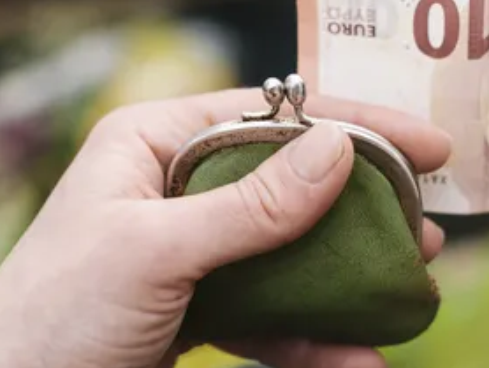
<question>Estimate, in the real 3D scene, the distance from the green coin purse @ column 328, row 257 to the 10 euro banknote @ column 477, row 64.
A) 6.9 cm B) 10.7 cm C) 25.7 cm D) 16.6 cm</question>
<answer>A) 6.9 cm</answer>
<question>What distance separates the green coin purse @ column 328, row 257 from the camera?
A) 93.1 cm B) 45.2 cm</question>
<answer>B) 45.2 cm</answer>
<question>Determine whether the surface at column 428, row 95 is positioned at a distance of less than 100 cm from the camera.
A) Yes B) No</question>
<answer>A) Yes</answer>
